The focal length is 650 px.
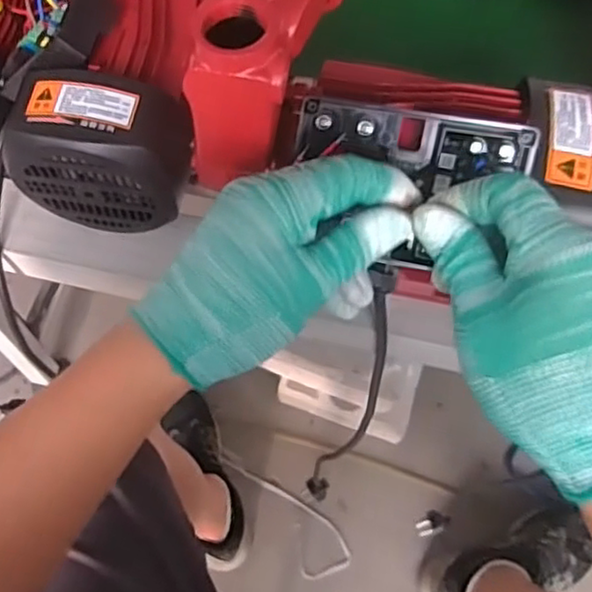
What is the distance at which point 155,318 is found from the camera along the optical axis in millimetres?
301

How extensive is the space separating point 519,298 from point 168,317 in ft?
0.506

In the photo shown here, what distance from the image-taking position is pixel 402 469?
1128mm

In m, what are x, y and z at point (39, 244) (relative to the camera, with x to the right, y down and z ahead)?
(-0.198, -0.039, 0.479)

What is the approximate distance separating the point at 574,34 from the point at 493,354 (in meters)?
0.406

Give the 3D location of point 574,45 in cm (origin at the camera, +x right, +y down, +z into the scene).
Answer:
(23.8, -21.8, 57.4)

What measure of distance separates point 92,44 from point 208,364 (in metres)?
0.222

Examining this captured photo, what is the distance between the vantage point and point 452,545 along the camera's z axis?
3.566 ft

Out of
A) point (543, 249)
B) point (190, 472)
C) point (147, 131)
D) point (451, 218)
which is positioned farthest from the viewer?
point (190, 472)

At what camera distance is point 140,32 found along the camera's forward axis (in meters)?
0.409

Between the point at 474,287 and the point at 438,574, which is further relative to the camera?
the point at 438,574

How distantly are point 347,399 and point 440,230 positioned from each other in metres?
0.820

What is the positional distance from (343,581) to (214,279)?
905 mm

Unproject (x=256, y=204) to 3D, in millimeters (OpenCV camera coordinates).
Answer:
(-19, -44, 304)

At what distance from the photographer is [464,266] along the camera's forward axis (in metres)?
0.315

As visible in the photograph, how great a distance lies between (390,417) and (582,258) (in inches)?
34.49

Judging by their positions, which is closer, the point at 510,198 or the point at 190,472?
the point at 510,198

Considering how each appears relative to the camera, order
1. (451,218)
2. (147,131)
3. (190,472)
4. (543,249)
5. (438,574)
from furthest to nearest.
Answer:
(438,574) > (190,472) > (147,131) > (451,218) > (543,249)

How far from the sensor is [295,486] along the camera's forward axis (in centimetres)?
113.0

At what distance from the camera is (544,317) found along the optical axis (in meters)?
0.284

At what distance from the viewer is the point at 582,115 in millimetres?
379

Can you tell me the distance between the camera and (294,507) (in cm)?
111.7

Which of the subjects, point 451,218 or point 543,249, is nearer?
point 543,249
